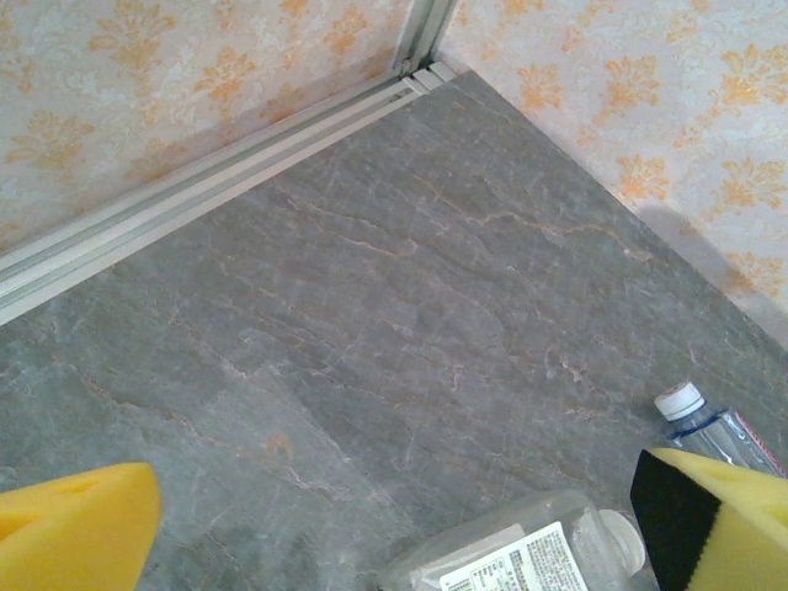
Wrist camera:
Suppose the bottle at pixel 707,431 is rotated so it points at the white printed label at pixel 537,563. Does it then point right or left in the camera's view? left
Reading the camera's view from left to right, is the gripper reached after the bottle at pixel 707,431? no
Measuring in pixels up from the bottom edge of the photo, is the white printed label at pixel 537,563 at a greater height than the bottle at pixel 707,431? no
